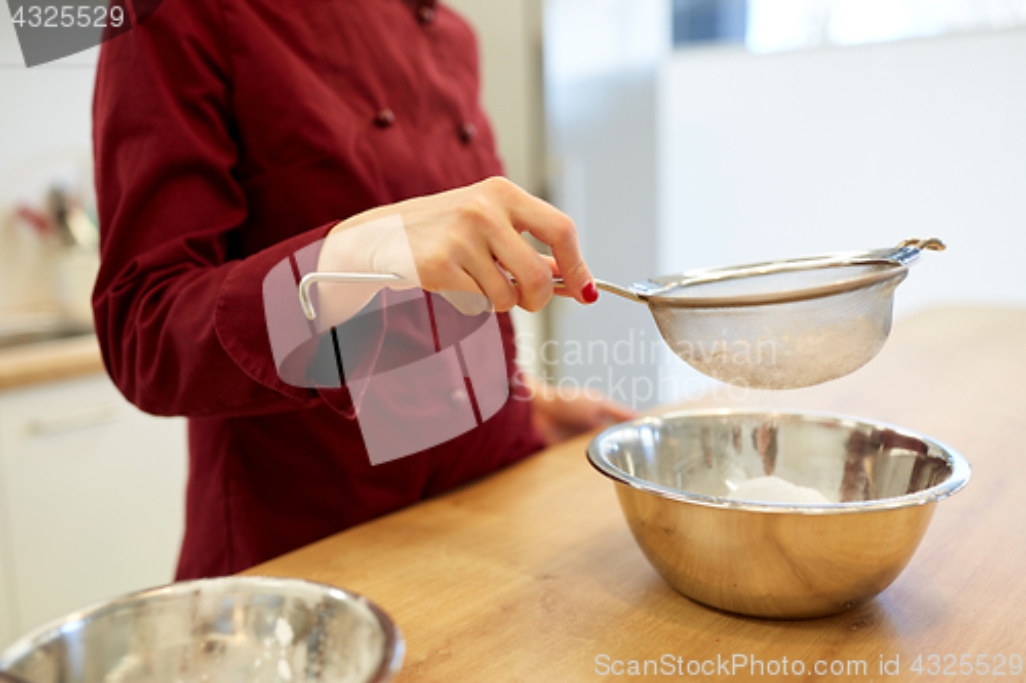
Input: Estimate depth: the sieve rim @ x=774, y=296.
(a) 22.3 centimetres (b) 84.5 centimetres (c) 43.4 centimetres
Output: (b) 84.5 centimetres
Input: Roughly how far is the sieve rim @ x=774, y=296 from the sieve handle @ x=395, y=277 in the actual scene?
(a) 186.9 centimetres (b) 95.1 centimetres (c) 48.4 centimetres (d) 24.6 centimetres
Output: (d) 24.6 centimetres
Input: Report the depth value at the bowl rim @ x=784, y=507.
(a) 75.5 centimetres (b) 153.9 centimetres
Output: (a) 75.5 centimetres
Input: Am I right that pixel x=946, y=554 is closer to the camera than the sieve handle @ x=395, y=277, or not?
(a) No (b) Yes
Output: (a) No
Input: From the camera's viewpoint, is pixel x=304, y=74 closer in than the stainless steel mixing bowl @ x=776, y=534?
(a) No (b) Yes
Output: (a) No
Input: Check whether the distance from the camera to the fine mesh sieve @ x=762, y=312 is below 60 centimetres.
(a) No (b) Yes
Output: (a) No
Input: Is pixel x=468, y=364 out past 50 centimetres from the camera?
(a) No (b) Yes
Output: (b) Yes
